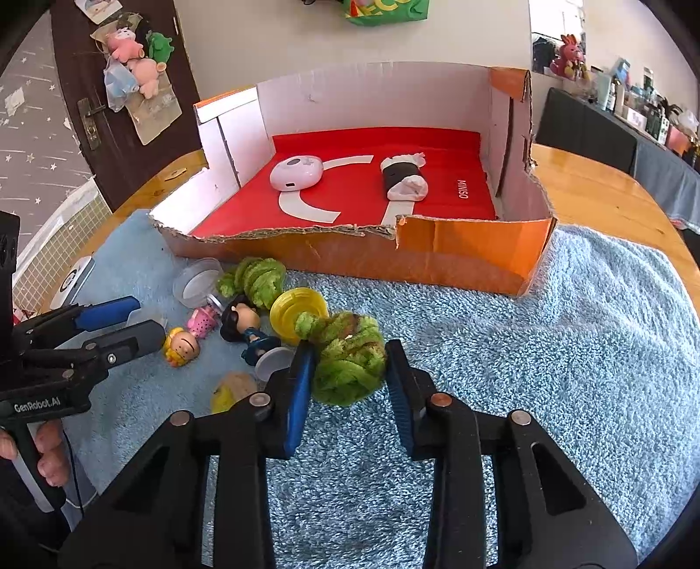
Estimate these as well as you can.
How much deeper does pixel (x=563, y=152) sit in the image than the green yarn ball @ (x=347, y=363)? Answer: Approx. 7.4 inches
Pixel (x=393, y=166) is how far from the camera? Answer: Approx. 8.5 inches
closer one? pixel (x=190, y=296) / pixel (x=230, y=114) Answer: Pixel (x=190, y=296)
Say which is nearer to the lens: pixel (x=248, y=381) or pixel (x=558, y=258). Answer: Pixel (x=248, y=381)
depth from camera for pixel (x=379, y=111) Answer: Approx. 10.2 inches
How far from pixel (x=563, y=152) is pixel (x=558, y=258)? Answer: Approx. 12.0 inches
